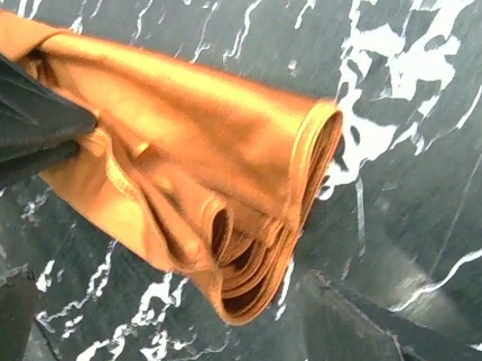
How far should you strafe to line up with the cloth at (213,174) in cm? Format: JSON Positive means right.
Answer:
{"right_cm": 2.1}
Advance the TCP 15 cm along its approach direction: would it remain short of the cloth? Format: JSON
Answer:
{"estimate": false}
